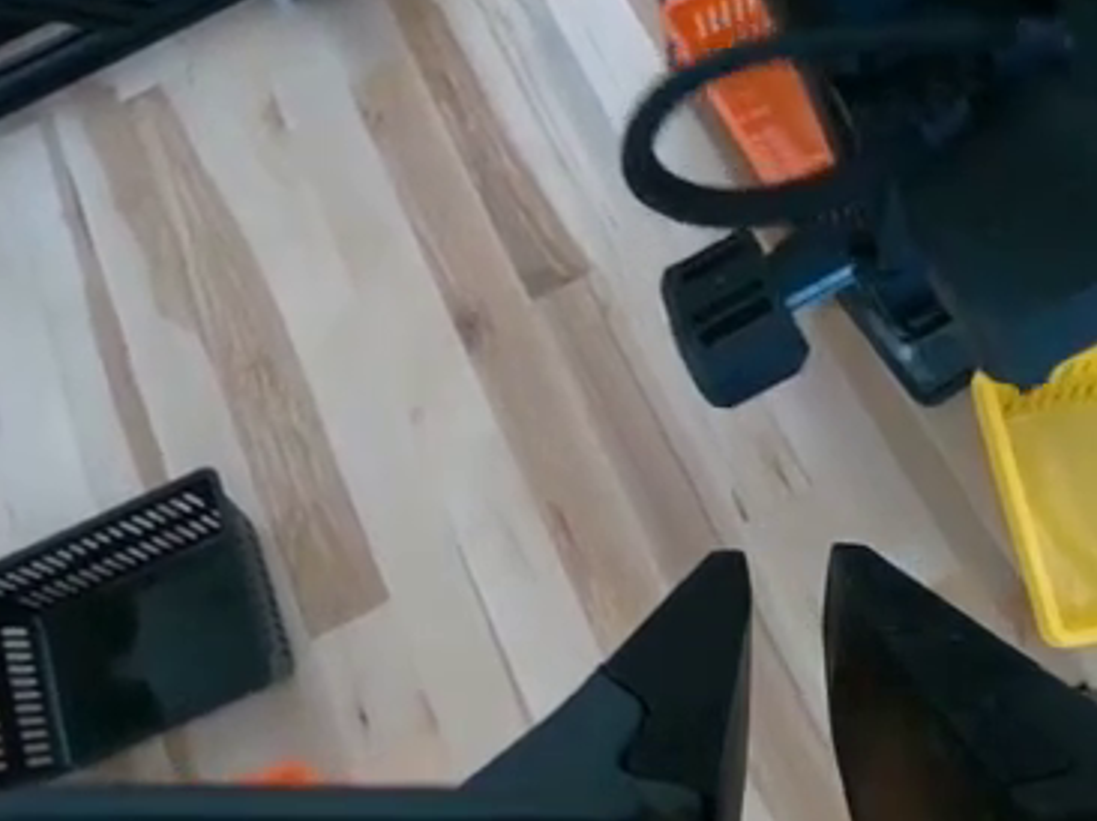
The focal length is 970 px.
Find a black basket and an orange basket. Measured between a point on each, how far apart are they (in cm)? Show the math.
Black basket: pixel (115, 630), depth: about 50.8 cm
Orange basket: pixel (714, 16), depth: about 49.0 cm
Difference in the image plane: about 44.8 cm
Depth difference = 50.8 - 49.0 = 1.8 cm
Distance = sqrt(difference in the image plane^2 + depth difference^2) = sqrt(44.8^2 + 1.8^2) = 44.8 cm
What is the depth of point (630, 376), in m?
0.520
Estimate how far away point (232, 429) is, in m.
0.538
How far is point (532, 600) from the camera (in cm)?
49.1
